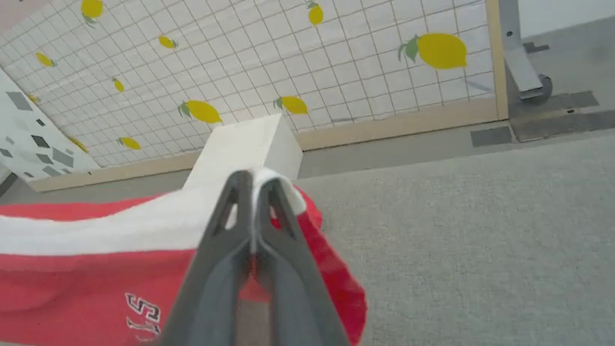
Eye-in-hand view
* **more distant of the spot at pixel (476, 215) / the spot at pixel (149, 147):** The spot at pixel (149, 147)
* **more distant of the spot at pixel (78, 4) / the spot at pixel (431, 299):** The spot at pixel (78, 4)
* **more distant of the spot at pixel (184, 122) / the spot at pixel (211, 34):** The spot at pixel (184, 122)
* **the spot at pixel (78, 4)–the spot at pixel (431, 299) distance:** 93 centimeters
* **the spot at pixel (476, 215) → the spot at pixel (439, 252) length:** 4 centimeters
